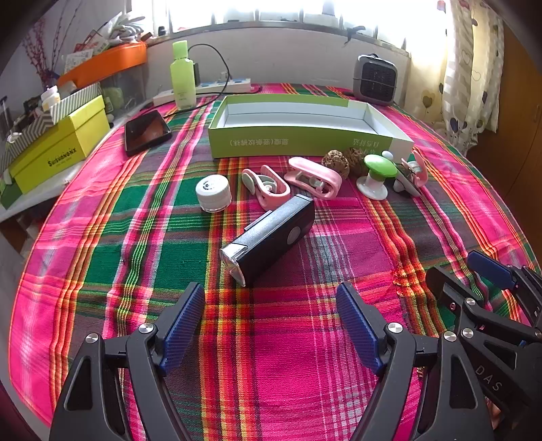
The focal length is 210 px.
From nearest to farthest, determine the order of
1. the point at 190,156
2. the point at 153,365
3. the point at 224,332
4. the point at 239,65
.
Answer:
the point at 153,365, the point at 224,332, the point at 190,156, the point at 239,65

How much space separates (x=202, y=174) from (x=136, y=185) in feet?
0.26

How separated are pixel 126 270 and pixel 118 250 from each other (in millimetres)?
24

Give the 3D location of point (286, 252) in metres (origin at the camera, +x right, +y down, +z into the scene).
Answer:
(0.010, 0.015, 0.138)

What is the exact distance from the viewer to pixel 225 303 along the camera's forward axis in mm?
116

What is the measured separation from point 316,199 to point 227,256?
0.327 feet

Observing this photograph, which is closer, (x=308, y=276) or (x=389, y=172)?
(x=308, y=276)

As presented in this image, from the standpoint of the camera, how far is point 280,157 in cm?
21.3

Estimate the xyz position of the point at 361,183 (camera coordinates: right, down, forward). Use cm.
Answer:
(8.8, -4.6, 18.4)

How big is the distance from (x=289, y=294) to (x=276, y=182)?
8.9 cm

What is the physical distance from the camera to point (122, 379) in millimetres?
77

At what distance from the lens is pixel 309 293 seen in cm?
12.0

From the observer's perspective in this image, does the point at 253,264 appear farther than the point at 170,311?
Yes

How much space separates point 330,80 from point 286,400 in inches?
31.55

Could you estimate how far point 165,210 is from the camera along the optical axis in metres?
0.16

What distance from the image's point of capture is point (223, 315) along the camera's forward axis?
0.11 meters

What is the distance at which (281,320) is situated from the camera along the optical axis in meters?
0.11

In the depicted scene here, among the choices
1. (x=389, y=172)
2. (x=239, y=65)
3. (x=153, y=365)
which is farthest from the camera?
(x=239, y=65)

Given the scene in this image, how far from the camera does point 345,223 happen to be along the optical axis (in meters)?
0.16

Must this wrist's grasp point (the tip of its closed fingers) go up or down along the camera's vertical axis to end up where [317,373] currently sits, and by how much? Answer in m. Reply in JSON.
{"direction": "down", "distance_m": 0.040}

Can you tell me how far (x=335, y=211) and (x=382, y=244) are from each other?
0.152 feet

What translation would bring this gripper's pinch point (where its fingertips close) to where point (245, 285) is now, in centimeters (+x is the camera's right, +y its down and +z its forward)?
(-1.5, -0.3, -1.3)

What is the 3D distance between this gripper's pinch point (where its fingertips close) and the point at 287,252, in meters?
0.02

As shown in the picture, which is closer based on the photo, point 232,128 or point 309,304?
point 309,304

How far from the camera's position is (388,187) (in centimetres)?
18.9

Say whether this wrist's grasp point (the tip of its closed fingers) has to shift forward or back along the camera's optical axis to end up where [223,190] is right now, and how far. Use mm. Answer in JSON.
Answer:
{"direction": "forward", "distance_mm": 22}

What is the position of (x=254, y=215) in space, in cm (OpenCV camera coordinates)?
(-1.2, -1.1, 15.9)
